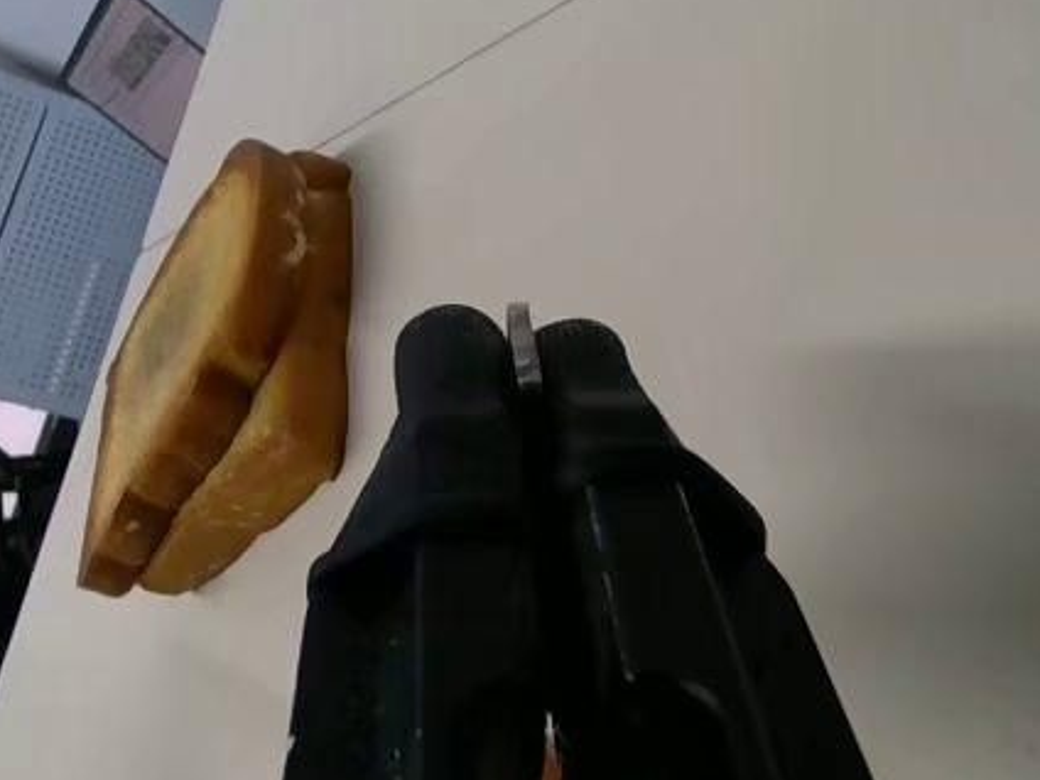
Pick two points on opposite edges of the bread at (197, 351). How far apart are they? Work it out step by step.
Actual size ≈ 15.3 cm
Endpoints: (81, 584), (293, 161)
Size in pixels = √((293 − 81)² + (584 − 161)²) = 473 px
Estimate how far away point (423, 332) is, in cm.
9.5
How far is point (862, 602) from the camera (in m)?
0.11
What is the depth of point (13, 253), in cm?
142.7
